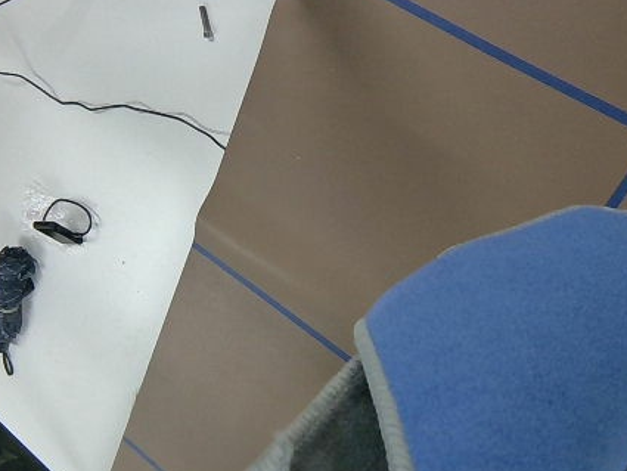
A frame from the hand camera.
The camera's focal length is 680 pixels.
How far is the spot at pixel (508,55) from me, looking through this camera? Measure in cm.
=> Approximately 63.2 centimetres.
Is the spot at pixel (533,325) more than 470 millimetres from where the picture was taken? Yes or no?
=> No
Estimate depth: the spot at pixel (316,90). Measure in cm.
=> Approximately 74.4 centimetres.
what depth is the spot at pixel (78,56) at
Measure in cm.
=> The camera is 105.9 centimetres from the spot at pixel (78,56).
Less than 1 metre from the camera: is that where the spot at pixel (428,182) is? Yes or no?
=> Yes
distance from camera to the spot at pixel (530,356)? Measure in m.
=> About 0.189 metres from the camera.
